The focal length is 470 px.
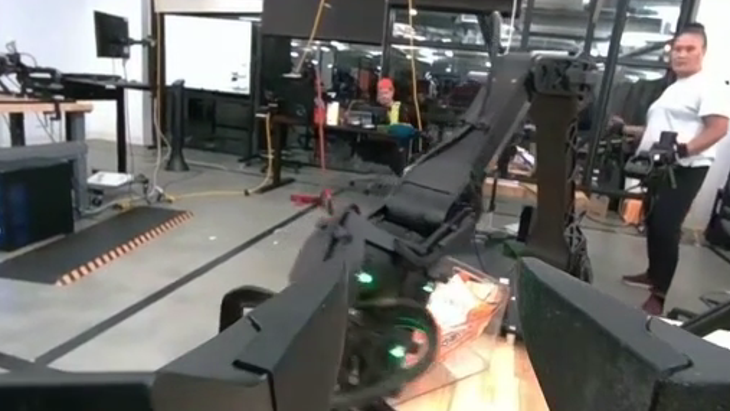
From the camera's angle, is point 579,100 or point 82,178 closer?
point 579,100

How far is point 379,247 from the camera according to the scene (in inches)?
15.20

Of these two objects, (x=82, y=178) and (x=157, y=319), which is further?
(x=82, y=178)

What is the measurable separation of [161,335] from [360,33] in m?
3.559

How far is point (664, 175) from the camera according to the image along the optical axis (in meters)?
1.810

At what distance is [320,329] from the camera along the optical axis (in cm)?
7.9

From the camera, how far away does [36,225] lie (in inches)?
123.78

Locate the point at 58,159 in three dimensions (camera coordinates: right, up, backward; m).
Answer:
(-2.133, 0.322, -3.331)

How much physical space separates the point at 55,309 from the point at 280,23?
357.8 centimetres

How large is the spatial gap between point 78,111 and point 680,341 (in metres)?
4.400

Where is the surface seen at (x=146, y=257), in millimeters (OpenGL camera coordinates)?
(-1399, -332, -3057)

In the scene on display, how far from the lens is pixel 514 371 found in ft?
1.994

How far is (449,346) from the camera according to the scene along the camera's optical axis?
57.4 centimetres

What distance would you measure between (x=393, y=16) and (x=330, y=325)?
4966mm

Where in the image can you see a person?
(694,101)

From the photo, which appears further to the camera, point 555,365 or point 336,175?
point 336,175

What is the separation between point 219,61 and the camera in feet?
16.358

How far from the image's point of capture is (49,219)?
3.225 m
